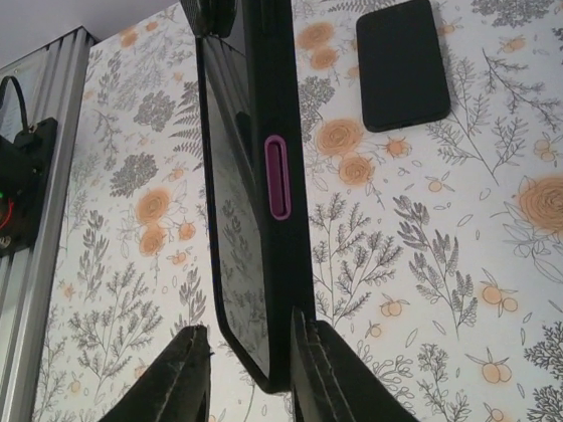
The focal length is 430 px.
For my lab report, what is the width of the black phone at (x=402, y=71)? 7.0 cm.
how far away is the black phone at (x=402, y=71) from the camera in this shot 38.5 cm.
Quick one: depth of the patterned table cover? 29.9 cm.
